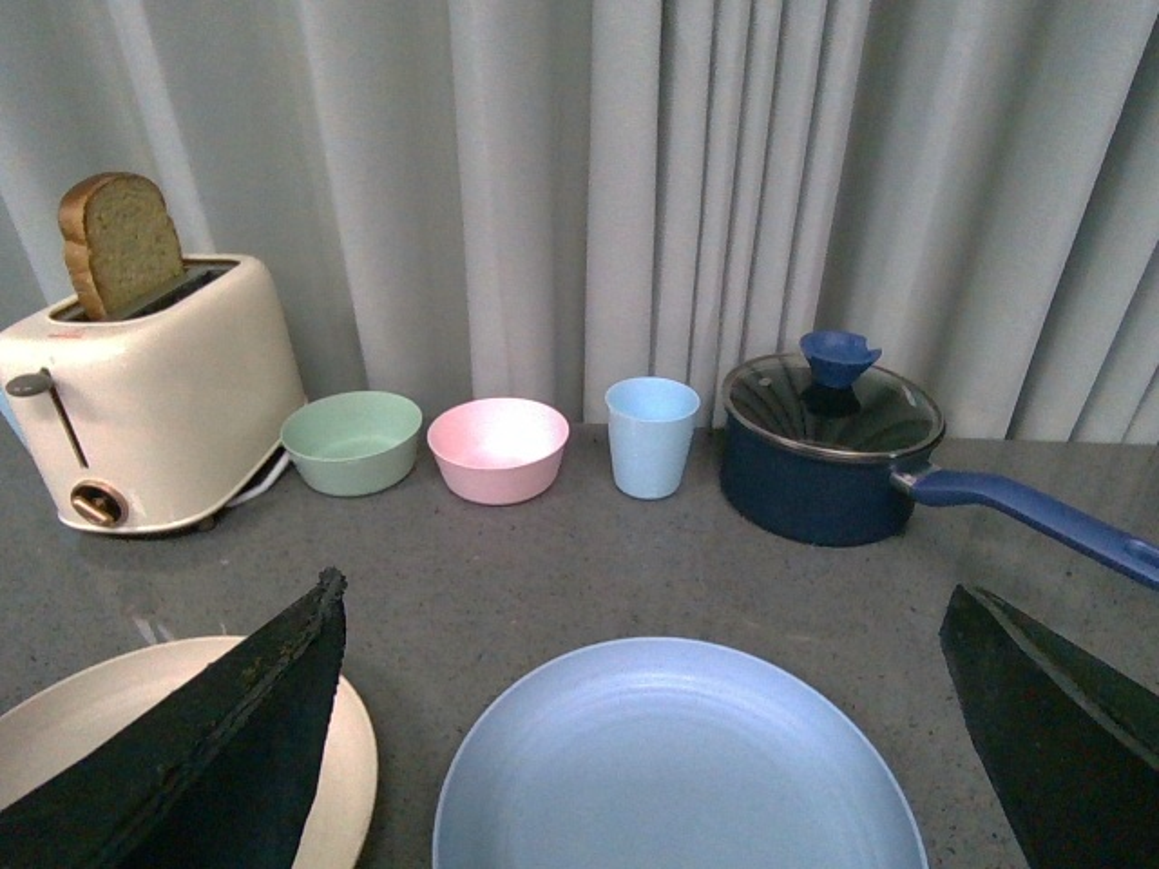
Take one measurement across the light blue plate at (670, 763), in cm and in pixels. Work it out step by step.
Physical size ≈ 21.0 cm
Edges: (457, 753), (879, 753)
Size in pixels = 879 - 457 = 422 px
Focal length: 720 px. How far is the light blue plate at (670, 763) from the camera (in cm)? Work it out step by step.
Distance from the camera = focal length * physical size / size in pixels = 720 * 21.0 / 422 = 35.8 cm
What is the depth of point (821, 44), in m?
0.517
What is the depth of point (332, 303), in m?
0.694
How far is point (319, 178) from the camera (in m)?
0.617
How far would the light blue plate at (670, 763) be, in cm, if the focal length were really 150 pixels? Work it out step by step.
Distance from the camera = focal length * physical size / size in pixels = 150 * 21.0 / 422 = 7.5 cm
